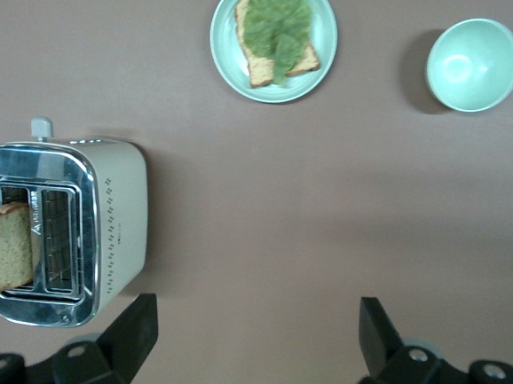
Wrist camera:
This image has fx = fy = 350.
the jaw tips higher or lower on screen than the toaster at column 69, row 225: lower
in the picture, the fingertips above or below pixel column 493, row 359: above
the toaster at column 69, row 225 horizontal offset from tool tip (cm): 26.6 left
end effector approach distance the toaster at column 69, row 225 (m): 0.281
